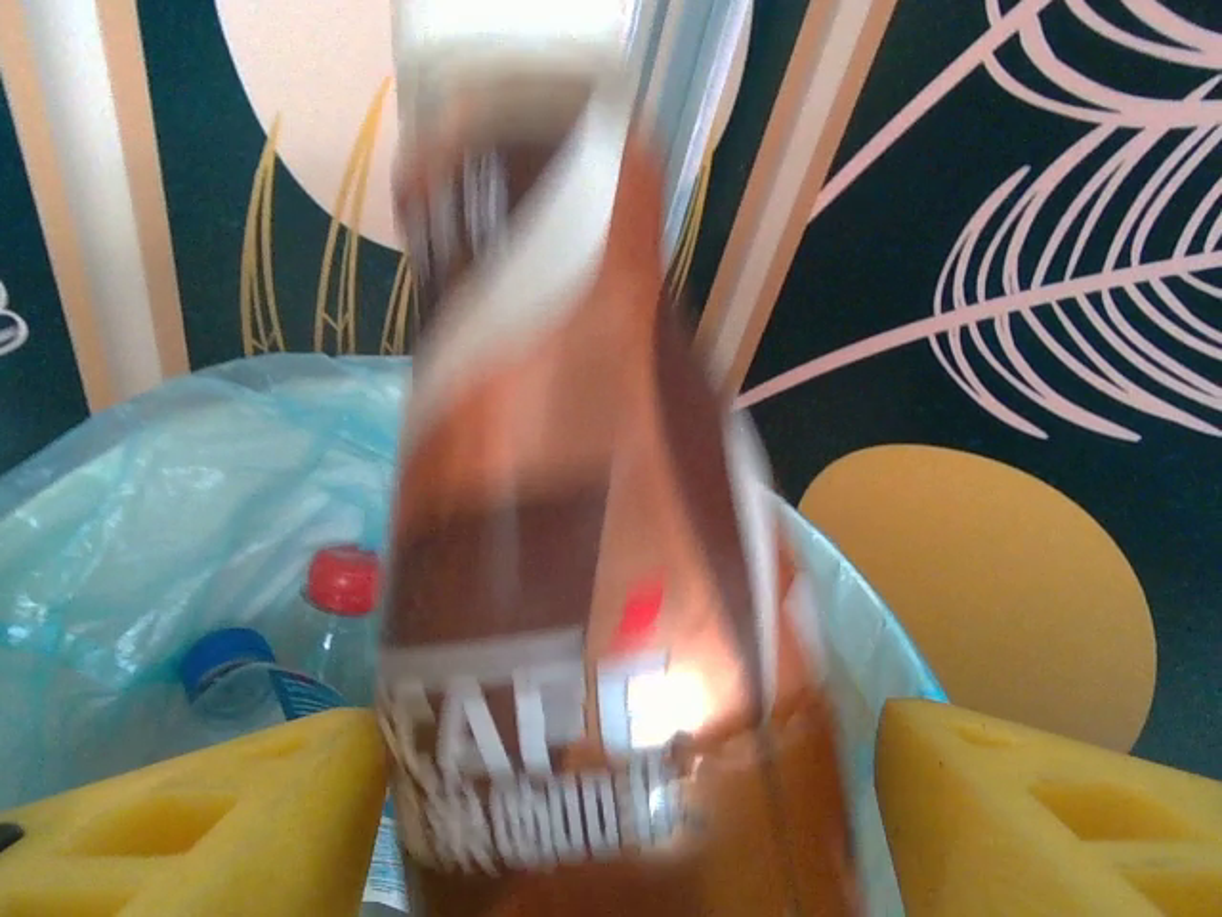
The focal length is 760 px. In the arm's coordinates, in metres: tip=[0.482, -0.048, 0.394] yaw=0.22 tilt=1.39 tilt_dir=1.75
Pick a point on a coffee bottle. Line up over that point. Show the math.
Coffee bottle: pixel (608, 717)
Where the gripper would land: (627, 745)
Offset right in the image ≈ -0.006 m
Offset up in the image ≈ -0.009 m (as if seen from straight overhead; perspective puts the point's pixel above the landing spot)
Image right, in the arm's axes = (cos(yaw), sin(yaw)) = (cos(0.22), sin(0.22)) = (0.976, 0.218)
Image up, in the arm's axes = (-sin(yaw), cos(yaw)) = (-0.218, 0.976)
Move = offset right * image right + offset up * image up = -0.006 * (0.976, 0.218) + (-0.009) * (-0.218, 0.976) = (-0.004, -0.010) m
New position = tip + move = (0.482, -0.048) + (-0.004, -0.010) = (0.478, -0.058) m
Length of the move = sqrt((-0.004)^2 + (-0.010)^2) = 0.011 m
Lined up before moving (within 0.02 m)? 0.011 < 0.02, so yes
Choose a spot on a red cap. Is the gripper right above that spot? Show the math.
Red cap: pixel (340, 583)
Where the gripper would land: (627, 745)
Offset right in the image ≈ -0.076 m
Offset up in the image ≈ 0.147 m
Image right, in the arm's axes = (cos(yaw), sin(yaw)) = (cos(0.22), sin(0.22)) = (0.976, 0.218)
Image up, in the arm's axes = (-sin(yaw), cos(yaw)) = (-0.218, 0.976)
Move = offset right * image right + offset up * image up = -0.076 * (0.976, 0.218) + 0.147 * (-0.218, 0.976) = (-0.106, 0.127) m
New position = tip + move = (0.482, -0.048) + (-0.106, 0.127) = (0.376, 0.079) m
Length of the move = sqrt((-0.106)^2 + 0.127^2) = 0.165 m
Lined up (within 0.02 m)? 0.165 >= 0.02, so no
